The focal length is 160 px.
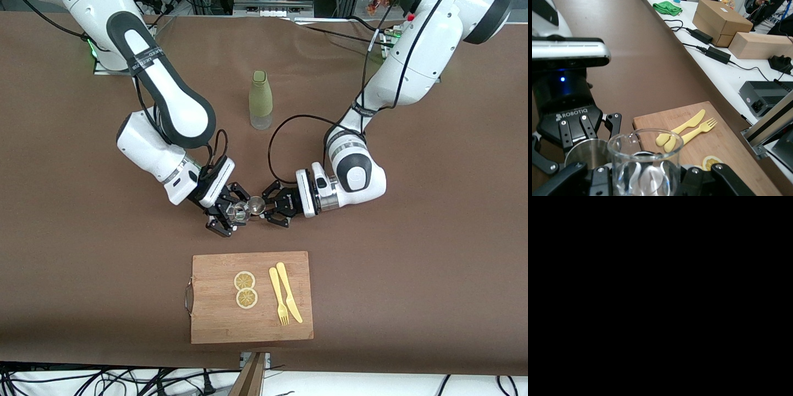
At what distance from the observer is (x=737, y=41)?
0.764 metres

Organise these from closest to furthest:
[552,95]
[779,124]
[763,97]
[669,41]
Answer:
[552,95] → [779,124] → [763,97] → [669,41]

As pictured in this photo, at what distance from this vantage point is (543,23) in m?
0.194

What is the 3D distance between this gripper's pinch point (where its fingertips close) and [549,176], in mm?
116

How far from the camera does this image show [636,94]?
46.2 centimetres

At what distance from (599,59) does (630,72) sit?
13.25 inches

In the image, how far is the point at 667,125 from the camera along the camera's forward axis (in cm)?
38.9

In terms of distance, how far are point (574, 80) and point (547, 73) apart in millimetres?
31

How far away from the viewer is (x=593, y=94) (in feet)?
1.414

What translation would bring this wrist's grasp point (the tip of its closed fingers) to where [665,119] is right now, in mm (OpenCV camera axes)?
(16, -7, 237)

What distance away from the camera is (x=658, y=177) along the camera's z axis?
0.105 metres

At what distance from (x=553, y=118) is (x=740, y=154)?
15.20 inches

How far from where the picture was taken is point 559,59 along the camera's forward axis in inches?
6.66

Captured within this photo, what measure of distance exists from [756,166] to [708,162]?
0.123m

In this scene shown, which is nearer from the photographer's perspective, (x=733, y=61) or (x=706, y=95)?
(x=706, y=95)

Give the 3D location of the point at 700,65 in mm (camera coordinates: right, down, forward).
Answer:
(156, -136, 657)

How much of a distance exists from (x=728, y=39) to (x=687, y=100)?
500 millimetres

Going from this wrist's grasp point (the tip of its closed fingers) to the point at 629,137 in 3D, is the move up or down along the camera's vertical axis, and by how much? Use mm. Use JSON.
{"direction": "up", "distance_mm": 23}

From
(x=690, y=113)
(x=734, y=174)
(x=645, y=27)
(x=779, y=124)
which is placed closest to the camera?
(x=734, y=174)

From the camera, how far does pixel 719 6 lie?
2.834 ft

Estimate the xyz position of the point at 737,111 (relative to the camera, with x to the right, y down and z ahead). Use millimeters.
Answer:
(230, 40, 491)

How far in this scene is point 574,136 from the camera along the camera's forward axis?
0.610 feet

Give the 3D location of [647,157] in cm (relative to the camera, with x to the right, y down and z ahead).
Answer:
(-1.1, 3.9, 10.4)

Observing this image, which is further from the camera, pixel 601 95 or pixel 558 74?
pixel 601 95

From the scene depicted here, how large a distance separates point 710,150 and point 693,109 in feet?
0.406

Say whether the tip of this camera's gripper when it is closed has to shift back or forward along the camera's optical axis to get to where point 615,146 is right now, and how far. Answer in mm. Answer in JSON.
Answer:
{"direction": "back", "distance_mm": 37}

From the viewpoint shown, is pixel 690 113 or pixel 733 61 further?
pixel 733 61
